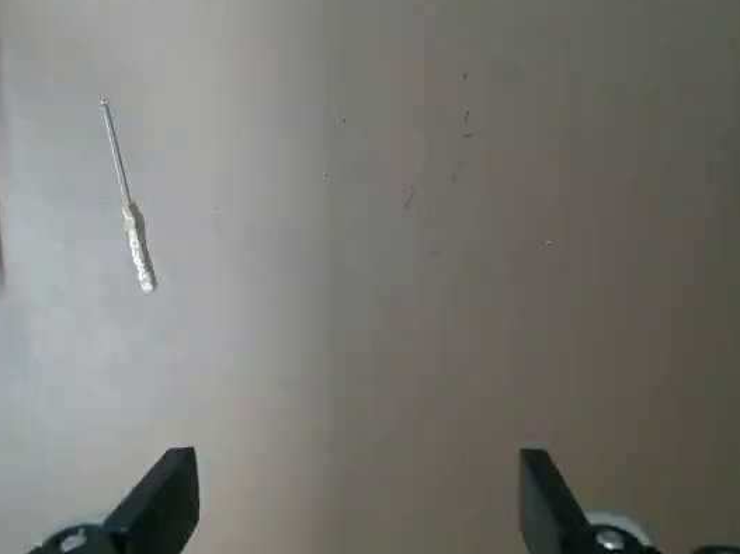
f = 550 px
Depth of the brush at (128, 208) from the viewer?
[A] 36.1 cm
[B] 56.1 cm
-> [B] 56.1 cm
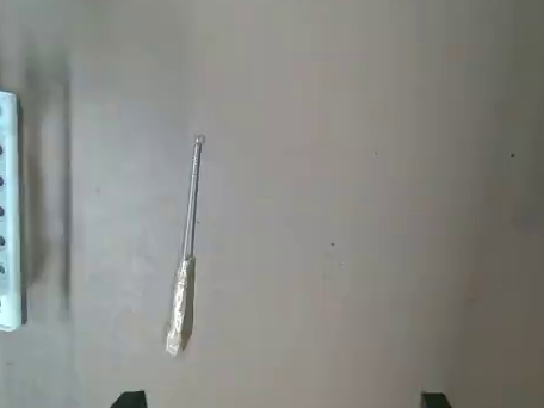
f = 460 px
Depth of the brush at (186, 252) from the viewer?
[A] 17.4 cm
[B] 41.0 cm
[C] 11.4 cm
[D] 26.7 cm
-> [B] 41.0 cm
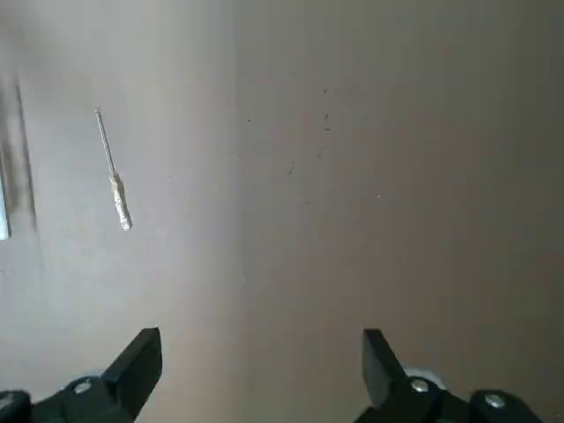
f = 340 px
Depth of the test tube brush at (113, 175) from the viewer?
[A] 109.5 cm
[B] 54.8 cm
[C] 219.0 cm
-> [B] 54.8 cm
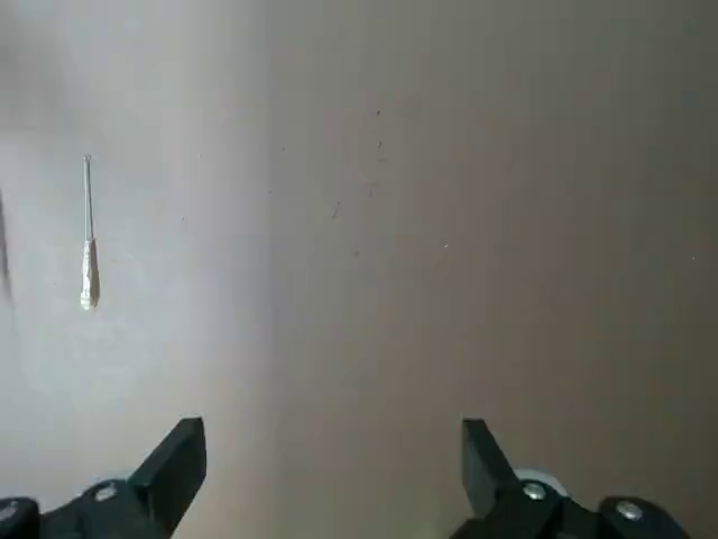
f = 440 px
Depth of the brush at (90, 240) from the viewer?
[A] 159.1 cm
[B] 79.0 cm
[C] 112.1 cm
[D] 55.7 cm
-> [D] 55.7 cm
